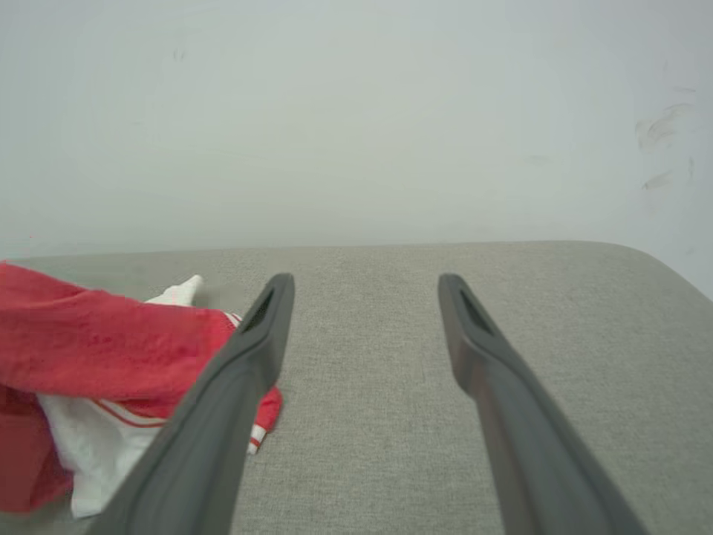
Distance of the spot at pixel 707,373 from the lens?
279 mm
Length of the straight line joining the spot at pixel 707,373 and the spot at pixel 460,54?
466 mm
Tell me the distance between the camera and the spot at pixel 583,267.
417 mm
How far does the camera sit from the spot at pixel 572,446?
60 mm
